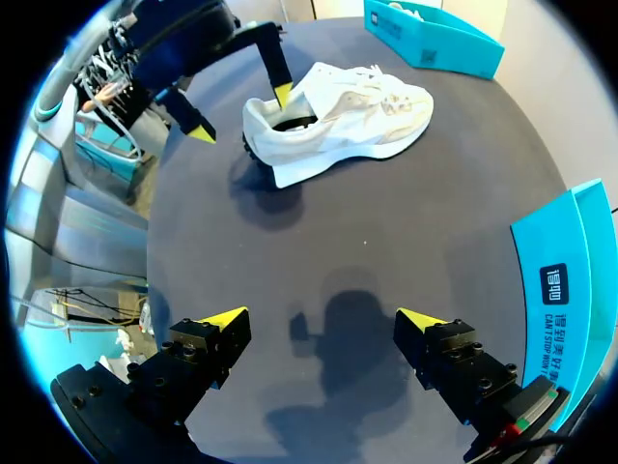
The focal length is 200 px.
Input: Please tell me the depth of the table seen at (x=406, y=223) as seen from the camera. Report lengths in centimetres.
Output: 24.3 cm
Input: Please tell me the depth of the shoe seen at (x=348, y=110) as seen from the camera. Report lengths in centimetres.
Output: 19.0 cm
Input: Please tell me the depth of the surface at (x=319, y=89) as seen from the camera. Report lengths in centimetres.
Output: 19.8 cm
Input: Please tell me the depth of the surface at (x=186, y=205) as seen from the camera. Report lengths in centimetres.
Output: 30.0 cm
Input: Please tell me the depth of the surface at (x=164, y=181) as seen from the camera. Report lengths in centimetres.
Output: 32.9 cm
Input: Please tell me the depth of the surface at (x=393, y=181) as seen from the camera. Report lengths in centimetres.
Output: 25.9 cm
